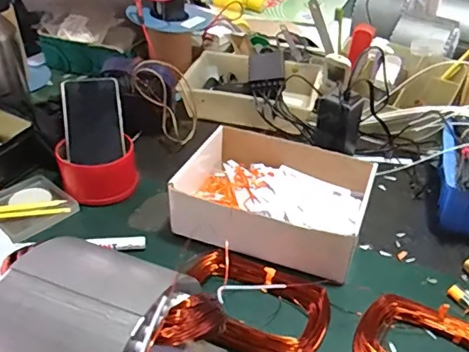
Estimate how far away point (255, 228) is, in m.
0.628
